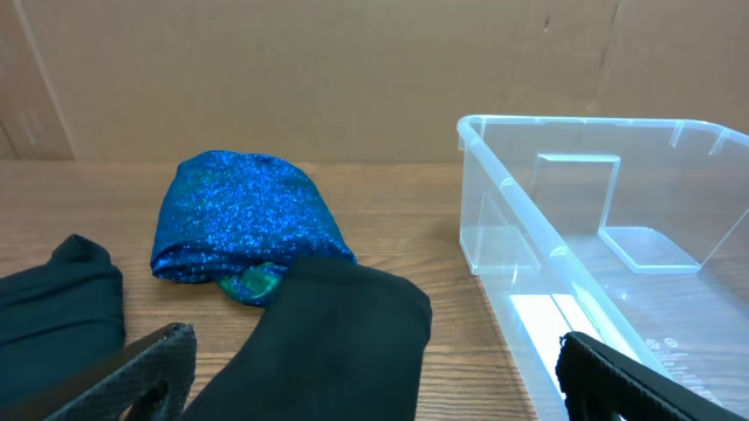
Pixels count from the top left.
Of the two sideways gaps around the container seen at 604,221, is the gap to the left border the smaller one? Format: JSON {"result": "no"}
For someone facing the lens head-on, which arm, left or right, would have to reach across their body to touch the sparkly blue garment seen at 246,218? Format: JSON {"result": "left"}
